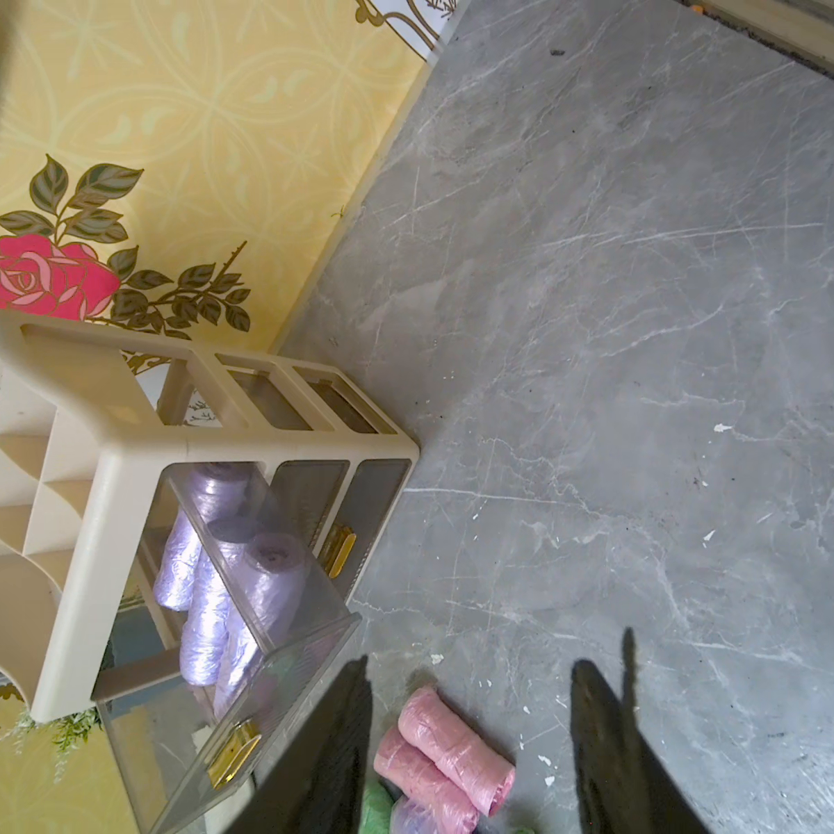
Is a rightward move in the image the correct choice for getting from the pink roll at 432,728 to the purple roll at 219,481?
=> No.
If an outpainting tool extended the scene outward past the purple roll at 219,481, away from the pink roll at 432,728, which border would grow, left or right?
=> Left.
